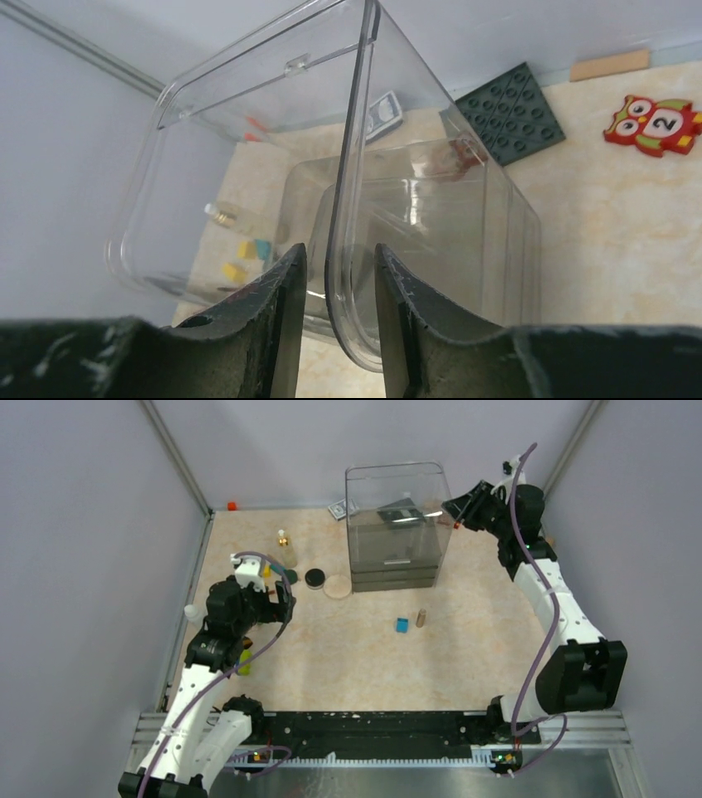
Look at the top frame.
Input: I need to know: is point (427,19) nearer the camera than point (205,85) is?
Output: No
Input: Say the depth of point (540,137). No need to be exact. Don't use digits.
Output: Forty-two centimetres
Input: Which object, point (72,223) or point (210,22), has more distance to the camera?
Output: Point (72,223)
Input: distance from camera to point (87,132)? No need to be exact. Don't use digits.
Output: Seventy-three centimetres
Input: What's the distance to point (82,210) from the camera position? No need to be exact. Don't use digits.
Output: Seventy-two centimetres
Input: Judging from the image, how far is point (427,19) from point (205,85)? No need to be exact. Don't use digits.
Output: Thirty centimetres
